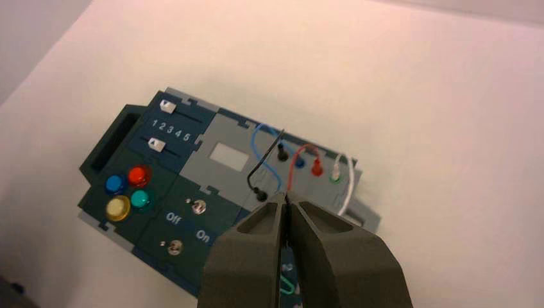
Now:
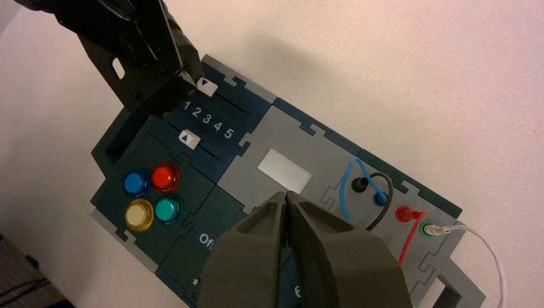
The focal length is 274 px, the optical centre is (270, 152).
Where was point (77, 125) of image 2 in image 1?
[66, 162]
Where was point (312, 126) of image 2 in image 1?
[246, 122]
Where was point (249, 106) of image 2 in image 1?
[201, 116]
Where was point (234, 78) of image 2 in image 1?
[188, 99]
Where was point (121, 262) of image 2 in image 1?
[103, 271]
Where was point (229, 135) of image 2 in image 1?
[187, 138]
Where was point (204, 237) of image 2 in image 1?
[171, 215]
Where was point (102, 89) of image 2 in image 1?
[88, 132]
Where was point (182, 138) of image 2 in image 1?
[151, 143]
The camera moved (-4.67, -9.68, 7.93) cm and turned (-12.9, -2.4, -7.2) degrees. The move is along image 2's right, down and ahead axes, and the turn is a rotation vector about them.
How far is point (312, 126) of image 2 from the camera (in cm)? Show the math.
In image 1: (246, 122)
Lens distortion: small
Without the rotation = (246, 122) rotated by (12.9, 2.4, 7.2) degrees = (265, 55)
Shift in y = 55 - 126 = -71 px
Pixels from centre = 55 - 152 = -97 px
Depth = (focal length * move down - pixels from centre * move ahead) / shift = (274 * (-9.68) - (-97) * 7.93) / (-71) = (-2652.32 - (-769.21)) / (-71) = -1883.11 / (-71) = 26.5 cm
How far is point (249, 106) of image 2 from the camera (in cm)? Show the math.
In image 1: (201, 116)
Lens distortion: small
Without the rotation = (201, 116) rotated by (12.9, 2.4, 7.2) degrees = (219, 43)
Shift in y = 43 - 106 = -63 px
Pixels from centre = 43 - 152 = -109 px
Depth = (focal length * move down - pixels from centre * move ahead) / shift = (274 * (-9.68) - (-109) * 7.93) / (-63) = (-2652.32 - (-864.37)) / (-63) = -1787.95 / (-63) = 28.4 cm
